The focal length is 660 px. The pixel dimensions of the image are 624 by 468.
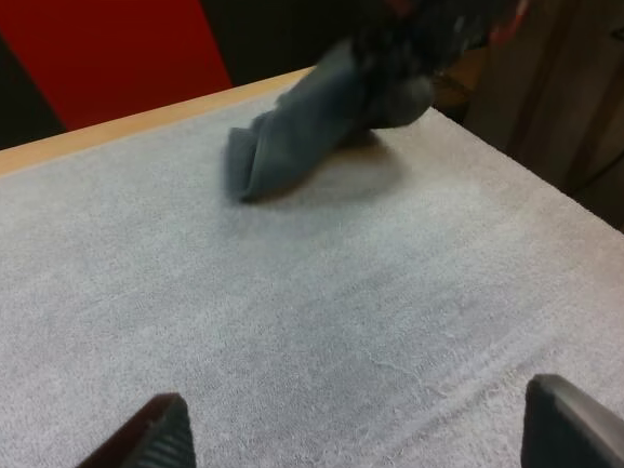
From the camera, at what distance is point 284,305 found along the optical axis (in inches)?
21.19

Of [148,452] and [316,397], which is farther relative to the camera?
[316,397]

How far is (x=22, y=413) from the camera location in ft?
1.45

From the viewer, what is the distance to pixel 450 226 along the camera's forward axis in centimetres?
63.7

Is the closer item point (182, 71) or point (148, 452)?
point (148, 452)

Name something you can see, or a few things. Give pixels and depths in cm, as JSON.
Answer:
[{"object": "crumpled towel", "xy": [288, 143], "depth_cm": 67.3}]

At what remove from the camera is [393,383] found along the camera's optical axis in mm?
490

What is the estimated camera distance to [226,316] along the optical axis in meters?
0.52

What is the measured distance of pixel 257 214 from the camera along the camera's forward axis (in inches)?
24.41

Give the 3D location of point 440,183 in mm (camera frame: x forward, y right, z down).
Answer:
(690, 135, -53)

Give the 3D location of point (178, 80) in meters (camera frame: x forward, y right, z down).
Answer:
(1.017, -0.202, -0.234)

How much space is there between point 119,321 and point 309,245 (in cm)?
17.9

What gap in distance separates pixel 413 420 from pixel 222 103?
1.442ft

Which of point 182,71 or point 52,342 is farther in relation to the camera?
point 182,71

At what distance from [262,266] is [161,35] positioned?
521 mm

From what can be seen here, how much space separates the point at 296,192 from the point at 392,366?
0.723ft

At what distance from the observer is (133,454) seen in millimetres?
87

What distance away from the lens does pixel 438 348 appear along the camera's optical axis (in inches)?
20.45
